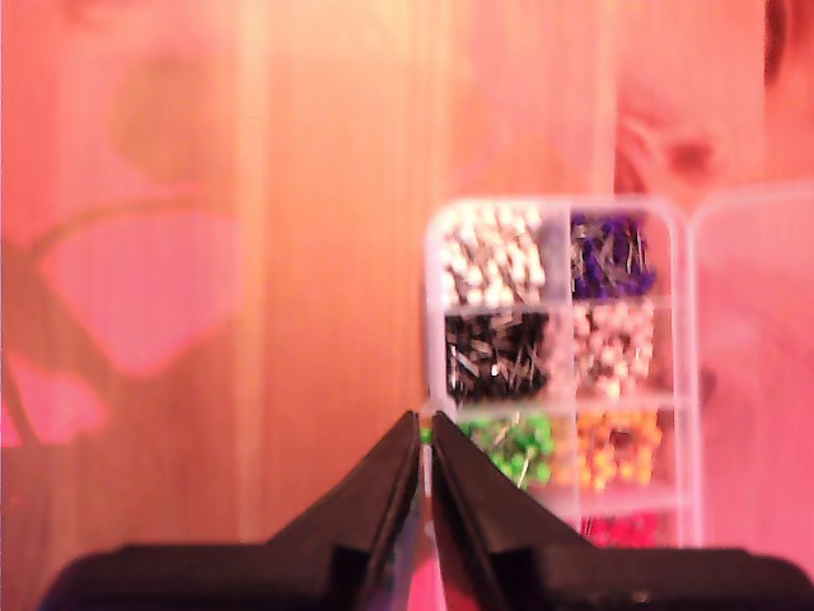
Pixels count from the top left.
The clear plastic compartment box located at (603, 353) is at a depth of 15 centimeters.
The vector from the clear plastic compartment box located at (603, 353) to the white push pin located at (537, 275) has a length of 3 centimeters.
